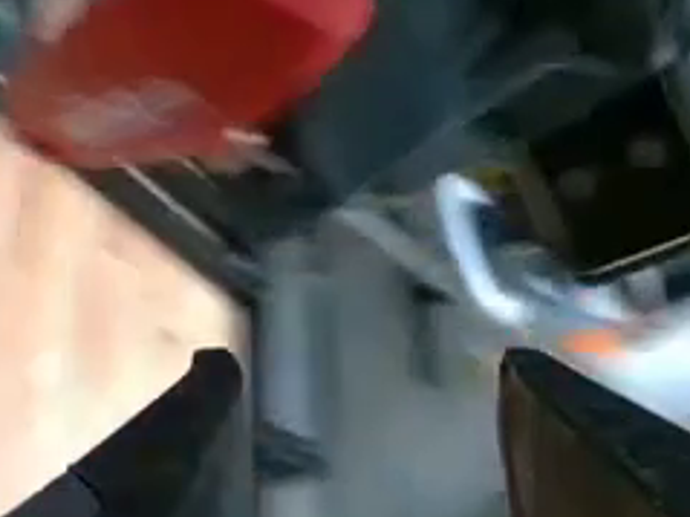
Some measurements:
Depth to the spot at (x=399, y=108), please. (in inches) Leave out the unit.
5.9
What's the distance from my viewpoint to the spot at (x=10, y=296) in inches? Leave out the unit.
22.9
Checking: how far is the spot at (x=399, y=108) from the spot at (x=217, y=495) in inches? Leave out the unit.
3.4
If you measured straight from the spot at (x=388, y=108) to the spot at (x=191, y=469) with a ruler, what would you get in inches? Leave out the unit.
3.4
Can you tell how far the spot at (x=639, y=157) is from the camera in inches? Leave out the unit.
8.6
